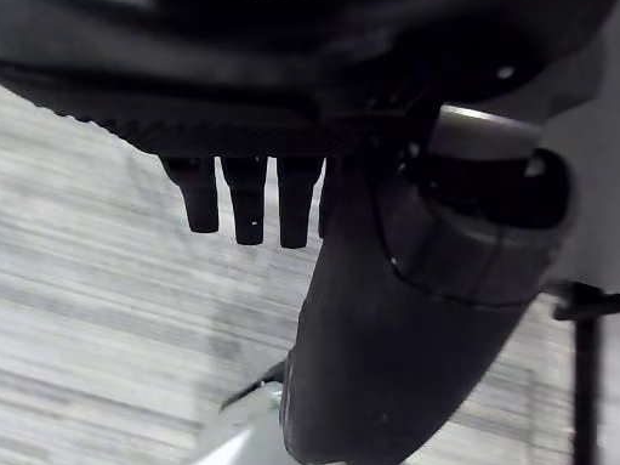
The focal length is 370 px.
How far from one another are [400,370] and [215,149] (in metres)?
0.059

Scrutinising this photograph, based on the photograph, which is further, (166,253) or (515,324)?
(166,253)

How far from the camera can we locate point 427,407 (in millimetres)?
83

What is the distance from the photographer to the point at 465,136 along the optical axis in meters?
0.057

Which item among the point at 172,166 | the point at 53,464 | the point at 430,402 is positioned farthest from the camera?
the point at 53,464

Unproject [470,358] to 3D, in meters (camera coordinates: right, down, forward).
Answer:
(0.030, 0.024, 0.068)

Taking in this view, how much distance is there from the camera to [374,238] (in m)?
0.066

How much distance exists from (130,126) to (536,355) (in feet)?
2.567

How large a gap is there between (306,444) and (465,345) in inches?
3.05

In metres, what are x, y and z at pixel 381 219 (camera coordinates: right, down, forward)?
(0.012, -0.002, 0.064)

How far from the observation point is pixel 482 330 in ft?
0.205

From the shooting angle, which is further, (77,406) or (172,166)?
(77,406)

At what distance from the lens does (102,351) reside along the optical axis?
58.0cm

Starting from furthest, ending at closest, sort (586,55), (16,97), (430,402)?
(16,97)
(430,402)
(586,55)

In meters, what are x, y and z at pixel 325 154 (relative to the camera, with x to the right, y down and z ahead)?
(0.003, -0.016, 0.077)

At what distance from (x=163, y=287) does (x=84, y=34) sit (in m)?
0.636

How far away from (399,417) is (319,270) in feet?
0.138

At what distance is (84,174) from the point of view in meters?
0.674

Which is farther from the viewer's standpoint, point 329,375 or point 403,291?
point 329,375

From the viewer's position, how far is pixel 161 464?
53.6 centimetres

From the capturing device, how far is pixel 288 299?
64.8cm

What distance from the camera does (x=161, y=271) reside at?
2.082ft

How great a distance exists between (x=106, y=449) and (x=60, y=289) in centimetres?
26.9
